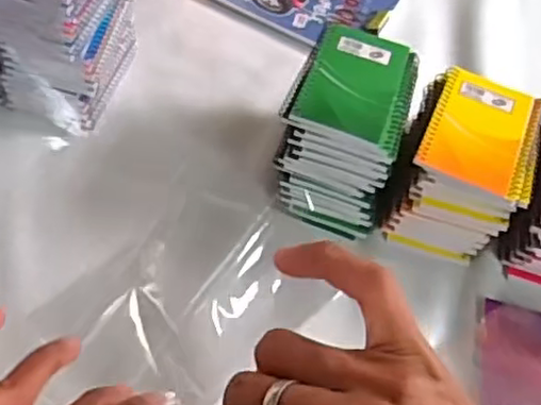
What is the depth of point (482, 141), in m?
0.635
